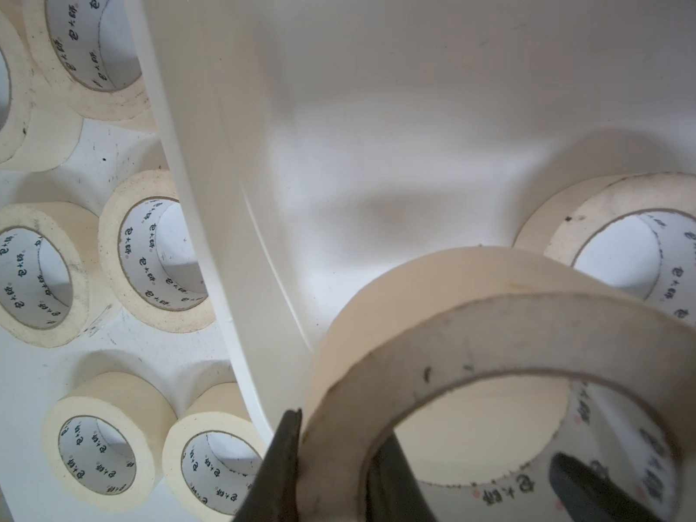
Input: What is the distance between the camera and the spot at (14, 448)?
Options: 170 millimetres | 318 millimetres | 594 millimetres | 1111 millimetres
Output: 318 millimetres
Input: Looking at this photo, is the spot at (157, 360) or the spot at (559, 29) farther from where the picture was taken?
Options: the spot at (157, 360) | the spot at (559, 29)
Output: the spot at (157, 360)
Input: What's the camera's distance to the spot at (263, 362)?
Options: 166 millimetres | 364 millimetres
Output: 166 millimetres
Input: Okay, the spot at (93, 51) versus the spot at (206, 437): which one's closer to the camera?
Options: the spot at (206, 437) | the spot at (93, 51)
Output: the spot at (93, 51)
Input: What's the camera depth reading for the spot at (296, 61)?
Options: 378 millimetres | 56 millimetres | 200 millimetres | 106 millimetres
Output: 200 millimetres
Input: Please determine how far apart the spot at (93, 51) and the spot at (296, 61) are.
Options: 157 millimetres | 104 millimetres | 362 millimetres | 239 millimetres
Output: 157 millimetres
